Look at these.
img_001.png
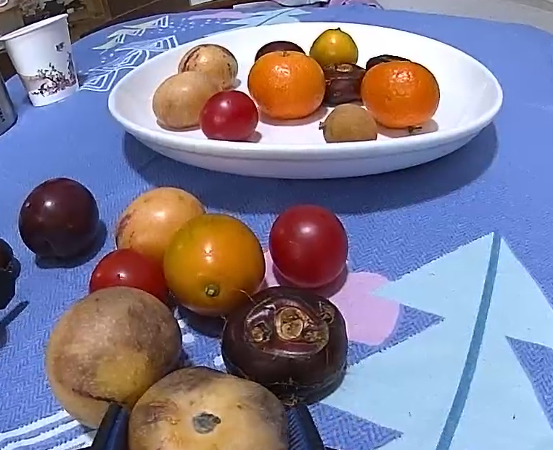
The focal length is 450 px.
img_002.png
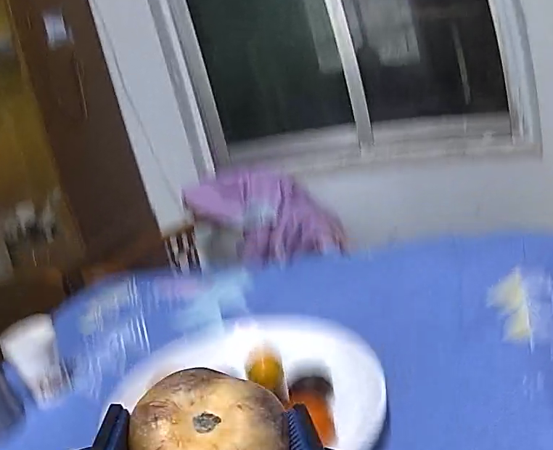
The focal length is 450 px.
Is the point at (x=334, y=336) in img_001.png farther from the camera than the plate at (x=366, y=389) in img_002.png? No.
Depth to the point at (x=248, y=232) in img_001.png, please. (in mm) 159 millimetres.
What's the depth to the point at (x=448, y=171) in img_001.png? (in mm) 240 millimetres.
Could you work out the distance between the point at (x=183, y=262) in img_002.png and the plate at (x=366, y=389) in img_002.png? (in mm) 1057 millimetres.
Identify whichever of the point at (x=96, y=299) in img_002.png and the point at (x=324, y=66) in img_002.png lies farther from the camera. The point at (x=324, y=66) in img_002.png.
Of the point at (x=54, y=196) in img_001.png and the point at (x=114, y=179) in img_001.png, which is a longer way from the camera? The point at (x=114, y=179) in img_001.png.
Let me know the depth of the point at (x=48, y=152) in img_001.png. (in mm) 311 millimetres.
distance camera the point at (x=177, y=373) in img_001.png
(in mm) 114 millimetres.
